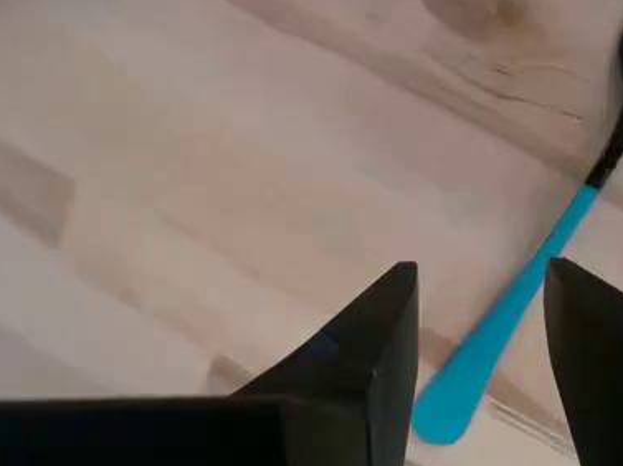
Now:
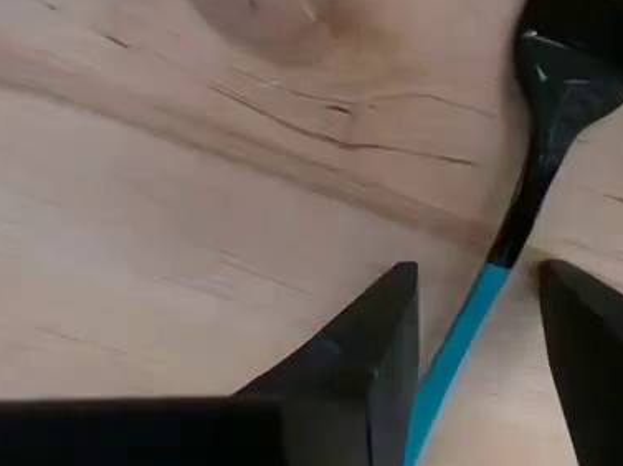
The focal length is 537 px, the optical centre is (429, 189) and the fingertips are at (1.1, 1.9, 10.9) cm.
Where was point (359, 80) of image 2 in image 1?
[516, 54]
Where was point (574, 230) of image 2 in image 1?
out of view
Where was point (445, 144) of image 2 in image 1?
[565, 103]
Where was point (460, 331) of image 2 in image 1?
[555, 234]
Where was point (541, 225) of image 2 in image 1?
[622, 167]
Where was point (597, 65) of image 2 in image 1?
out of view
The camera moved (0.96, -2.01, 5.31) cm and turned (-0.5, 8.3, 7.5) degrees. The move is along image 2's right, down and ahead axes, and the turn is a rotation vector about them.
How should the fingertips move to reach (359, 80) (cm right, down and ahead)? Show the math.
In image 1: (516, 54)
Lens distortion: small
Without the rotation = (516, 54) rotated by (0.5, -8.3, -7.5) degrees = (419, 45)
Shift in x = 419 - 359 = 60 px
Pixels from centre = 419 - 429 = -10 px
Depth = (focal length × move right - pixels from centre × move ahead) / shift = (537 × 0.96 - (-10) × 5.31) / 60 = (515.52 - (-53.1)) / 60 = 568.62 / 60 = 9.5 cm
Right of the camera = (x - centre x) × depth / focal length = (359 - 429) × 9.5 / 537 = -1.2 cm
Down from the camera = (y - centre y) × depth / focal length = (80 - 189) × 9.5 / 537 = -1.9 cm
Offset = (right, down, depth) - fingertips = (-1.2, -1.9, 9.5) - (1.1, 1.9, 10.9) = (-2.3, -3.8, -1.4) cm
Is that point where the fingertips would close? no
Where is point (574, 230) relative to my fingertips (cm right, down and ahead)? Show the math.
In image 1: out of view, so can't triangulate
Depth ≈ 10.6 cm
Right of the camera = (x - centre x) × depth / focal length = (574 - 429) × 10.6 / 537 = 2.9 cm
Down from the camera = (y - centre y) × depth / focal length = (230 - 189) × 10.6 / 537 = 0.8 cm
Offset = (right, down, depth) - fingertips = (2.9, 0.8, 10.6) - (1.1, 1.9, 10.9) = (1.8, -1.1, -0.3) cm
Is that point where the fingertips would close? maybe
